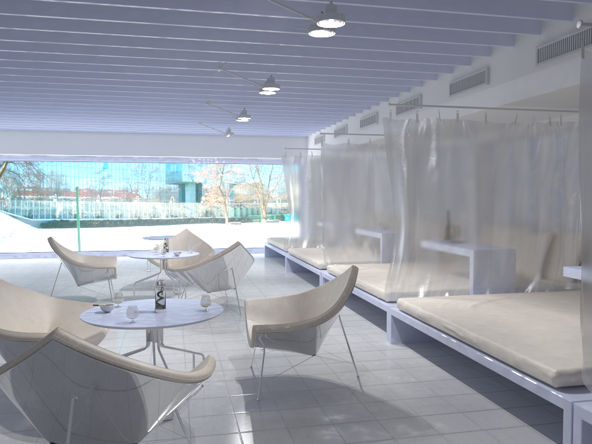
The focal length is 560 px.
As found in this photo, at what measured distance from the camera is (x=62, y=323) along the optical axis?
150 inches

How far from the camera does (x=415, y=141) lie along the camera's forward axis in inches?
184

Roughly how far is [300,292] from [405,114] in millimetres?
2553

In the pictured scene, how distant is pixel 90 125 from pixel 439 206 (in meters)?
7.26

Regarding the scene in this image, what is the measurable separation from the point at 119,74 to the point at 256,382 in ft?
12.6

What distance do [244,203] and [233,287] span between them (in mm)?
7438

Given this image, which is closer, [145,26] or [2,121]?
[145,26]

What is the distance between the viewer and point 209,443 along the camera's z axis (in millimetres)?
2786

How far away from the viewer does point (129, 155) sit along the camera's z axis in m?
11.1

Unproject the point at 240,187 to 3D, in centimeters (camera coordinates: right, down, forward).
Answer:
(-131, -83, 1336)

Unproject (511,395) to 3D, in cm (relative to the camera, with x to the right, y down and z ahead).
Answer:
(132, 106, 344)

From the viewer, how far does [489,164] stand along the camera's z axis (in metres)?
4.82

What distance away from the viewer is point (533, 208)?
16.2 feet

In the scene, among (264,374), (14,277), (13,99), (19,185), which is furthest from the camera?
(19,185)

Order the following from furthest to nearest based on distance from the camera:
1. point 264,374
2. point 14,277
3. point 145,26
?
point 14,277
point 145,26
point 264,374

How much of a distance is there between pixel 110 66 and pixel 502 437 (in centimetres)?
481

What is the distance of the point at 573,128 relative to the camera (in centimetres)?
498

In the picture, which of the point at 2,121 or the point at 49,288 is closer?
the point at 49,288

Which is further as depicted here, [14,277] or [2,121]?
[2,121]

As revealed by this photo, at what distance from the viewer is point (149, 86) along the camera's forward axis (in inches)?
251

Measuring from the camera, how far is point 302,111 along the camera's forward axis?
819 centimetres

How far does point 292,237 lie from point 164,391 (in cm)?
681

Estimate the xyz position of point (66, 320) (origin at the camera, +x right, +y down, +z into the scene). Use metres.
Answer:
(-1.56, 0.67, 3.82)
